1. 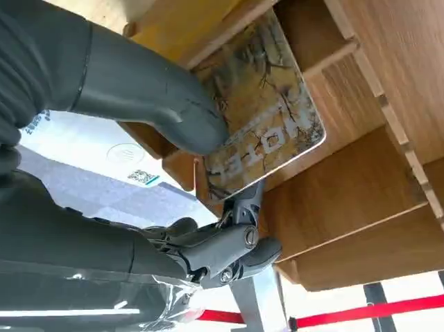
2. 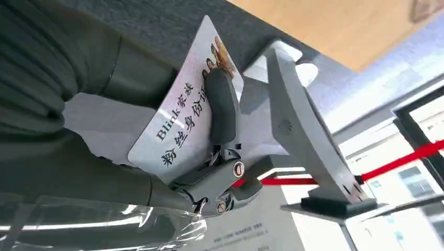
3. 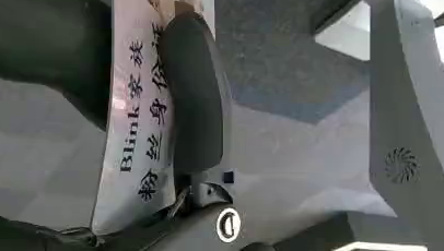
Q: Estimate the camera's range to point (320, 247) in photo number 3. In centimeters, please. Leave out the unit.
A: 314.4
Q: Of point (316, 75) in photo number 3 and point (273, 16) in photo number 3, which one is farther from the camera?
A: point (316, 75) in photo number 3
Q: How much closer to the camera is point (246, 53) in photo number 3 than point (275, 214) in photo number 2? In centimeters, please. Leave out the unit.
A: 125.3
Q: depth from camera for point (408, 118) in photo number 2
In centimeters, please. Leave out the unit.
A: 276.3
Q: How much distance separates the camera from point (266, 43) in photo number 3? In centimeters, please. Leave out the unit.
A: 155.0
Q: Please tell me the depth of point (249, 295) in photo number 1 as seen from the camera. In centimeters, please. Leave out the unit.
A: 119.9
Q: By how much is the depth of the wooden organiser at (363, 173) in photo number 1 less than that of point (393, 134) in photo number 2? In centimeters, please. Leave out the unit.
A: 278.7
